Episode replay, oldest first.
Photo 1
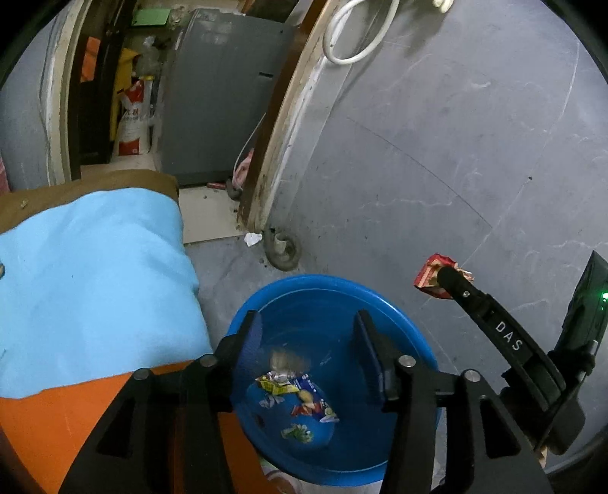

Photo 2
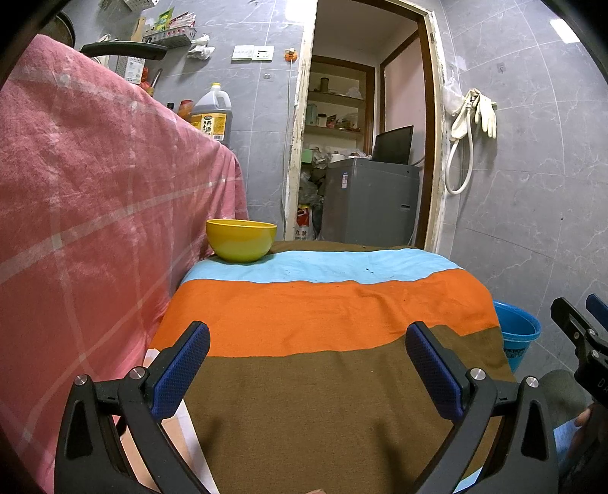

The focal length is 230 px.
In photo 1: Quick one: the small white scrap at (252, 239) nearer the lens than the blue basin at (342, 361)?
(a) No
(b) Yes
(a) No
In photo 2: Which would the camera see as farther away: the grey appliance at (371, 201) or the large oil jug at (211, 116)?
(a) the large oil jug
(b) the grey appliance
(b) the grey appliance
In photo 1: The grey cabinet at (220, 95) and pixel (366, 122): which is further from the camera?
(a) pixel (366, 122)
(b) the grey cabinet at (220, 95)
(b) the grey cabinet at (220, 95)
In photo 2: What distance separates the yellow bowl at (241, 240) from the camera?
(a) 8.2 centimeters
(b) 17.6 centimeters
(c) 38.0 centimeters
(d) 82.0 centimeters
(c) 38.0 centimeters
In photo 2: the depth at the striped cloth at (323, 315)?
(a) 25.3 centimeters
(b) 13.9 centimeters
(a) 25.3 centimeters
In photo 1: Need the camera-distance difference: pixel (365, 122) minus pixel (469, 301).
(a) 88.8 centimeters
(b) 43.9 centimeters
(b) 43.9 centimeters
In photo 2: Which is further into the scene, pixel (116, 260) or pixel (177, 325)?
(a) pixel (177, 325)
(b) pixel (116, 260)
(a) pixel (177, 325)
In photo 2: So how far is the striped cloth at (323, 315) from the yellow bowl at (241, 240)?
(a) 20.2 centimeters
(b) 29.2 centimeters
(a) 20.2 centimeters
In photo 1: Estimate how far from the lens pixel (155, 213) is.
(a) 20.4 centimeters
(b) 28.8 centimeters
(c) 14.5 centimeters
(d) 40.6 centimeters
(c) 14.5 centimeters
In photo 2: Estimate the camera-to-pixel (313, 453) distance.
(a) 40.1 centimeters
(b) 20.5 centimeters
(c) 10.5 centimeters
(c) 10.5 centimeters
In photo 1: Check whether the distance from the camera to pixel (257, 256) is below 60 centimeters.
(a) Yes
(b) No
(b) No
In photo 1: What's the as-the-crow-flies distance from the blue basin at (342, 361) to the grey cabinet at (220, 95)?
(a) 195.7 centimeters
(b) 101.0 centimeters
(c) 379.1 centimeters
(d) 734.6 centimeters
(b) 101.0 centimeters
